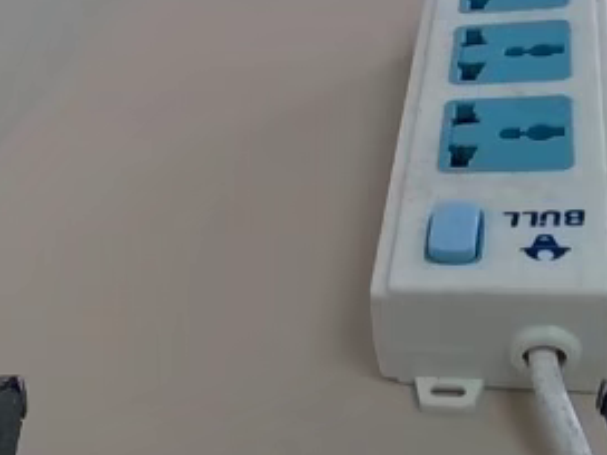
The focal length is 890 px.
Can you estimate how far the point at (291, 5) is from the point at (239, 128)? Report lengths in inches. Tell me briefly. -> The estimated distance from the point at (291, 5) to the point at (239, 128) is 3.4 in.
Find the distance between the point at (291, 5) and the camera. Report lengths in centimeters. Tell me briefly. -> Measured from the camera, the point at (291, 5) is 37.2 cm away.
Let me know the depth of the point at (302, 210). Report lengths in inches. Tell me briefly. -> The camera sees the point at (302, 210) at a depth of 10.6 in.
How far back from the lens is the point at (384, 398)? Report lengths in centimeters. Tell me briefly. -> The point at (384, 398) appears at a camera distance of 20.8 cm.
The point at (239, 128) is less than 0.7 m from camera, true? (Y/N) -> Y
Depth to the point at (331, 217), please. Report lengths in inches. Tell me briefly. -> The camera sees the point at (331, 217) at a depth of 10.4 in.
